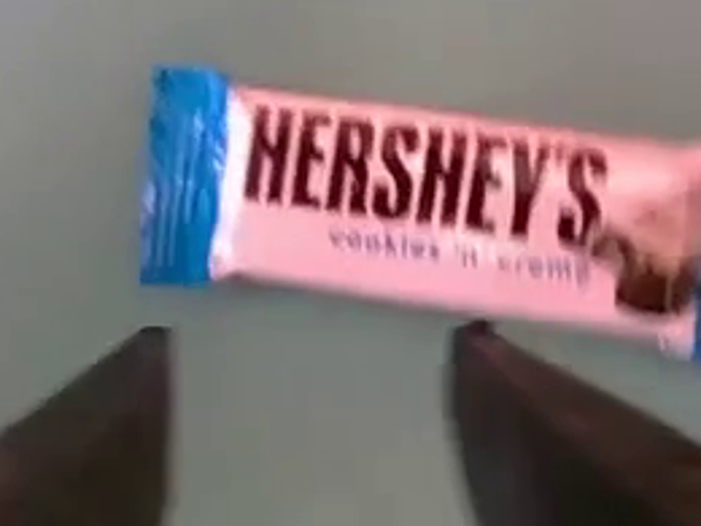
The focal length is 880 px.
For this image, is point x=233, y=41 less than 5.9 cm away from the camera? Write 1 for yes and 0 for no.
0

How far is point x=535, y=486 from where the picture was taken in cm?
8.6

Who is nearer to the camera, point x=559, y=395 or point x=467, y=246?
point x=559, y=395

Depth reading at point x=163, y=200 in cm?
13.4

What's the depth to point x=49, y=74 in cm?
13.5

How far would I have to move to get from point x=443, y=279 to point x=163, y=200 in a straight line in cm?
4.5

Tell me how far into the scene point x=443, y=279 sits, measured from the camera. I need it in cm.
13.5

